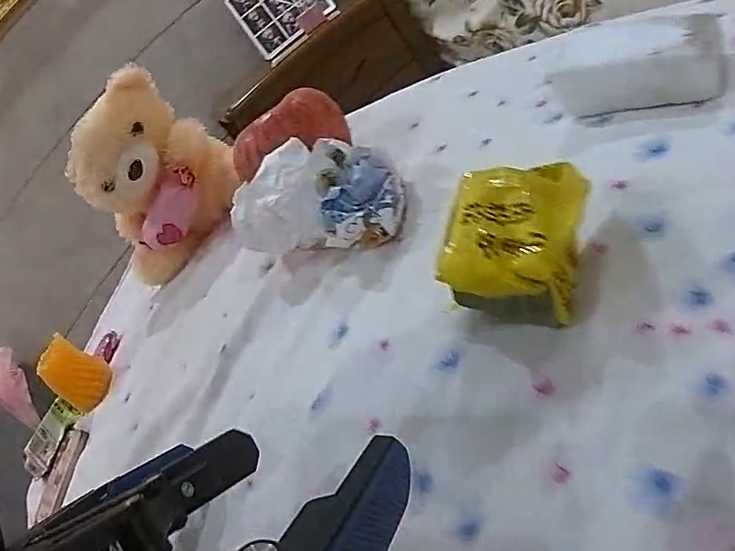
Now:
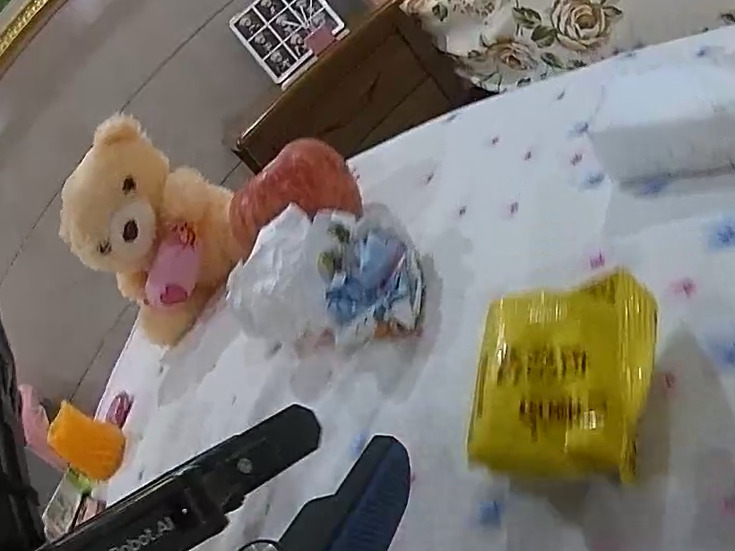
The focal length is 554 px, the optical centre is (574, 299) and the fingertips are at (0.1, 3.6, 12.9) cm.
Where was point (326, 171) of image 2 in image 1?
[323, 114]
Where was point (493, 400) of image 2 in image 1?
[458, 237]
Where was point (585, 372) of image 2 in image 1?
[530, 219]
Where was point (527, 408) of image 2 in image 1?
[483, 240]
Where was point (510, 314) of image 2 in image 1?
[475, 182]
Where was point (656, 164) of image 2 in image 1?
[605, 101]
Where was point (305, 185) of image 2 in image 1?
[305, 124]
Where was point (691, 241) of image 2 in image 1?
[628, 154]
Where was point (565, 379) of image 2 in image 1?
[514, 223]
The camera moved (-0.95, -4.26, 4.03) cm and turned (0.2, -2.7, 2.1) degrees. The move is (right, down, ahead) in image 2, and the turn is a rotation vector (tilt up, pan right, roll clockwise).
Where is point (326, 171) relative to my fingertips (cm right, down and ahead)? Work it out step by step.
Match in image 1: (323, 114)
Lens distortion: too large to triangulate
Estimated depth ~ 31.2 cm
Right of the camera ~ -15.4 cm
Down from the camera ~ -7.9 cm
Offset = (right, down, depth) - fingertips = (-15.4, -7.9, 31.2) - (0.1, 3.6, 12.9) = (-15.5, -11.5, 18.3) cm
Between the fingers? no
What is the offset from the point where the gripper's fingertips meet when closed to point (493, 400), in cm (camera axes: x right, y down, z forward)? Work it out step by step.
Match in image 1: (458, 237)
Lens distortion: small
Corrected for the turn = (458, 237) rotated by (-0.2, 2.7, -2.1) degrees = (483, 243)
Parallax in y = 243 - 400 = -157 px
Pixels from centre = 243 - 299 = -56 px
Depth = (focal length * move down - pixels from centre * move ahead) / parallax = (554 * (-4.26) - (-56) * 4.03) / (-157) = (-2360.04 - (-225.68)) / (-157) = -2134.36 / (-157) = 13.6 cm
Right of the camera = (x - centre x) * depth / focal length = (493 - 574) * 13.6 / 554 = -2.0 cm
Down from the camera = (y - centre y) * depth / focal length = (400 - 299) * 13.6 / 554 = 2.5 cm
Offset = (right, down, depth) - fingertips = (-2.0, 2.5, 13.6) - (0.1, 3.6, 12.9) = (-2.1, -1.1, 0.7) cm
Between the fingers? maybe
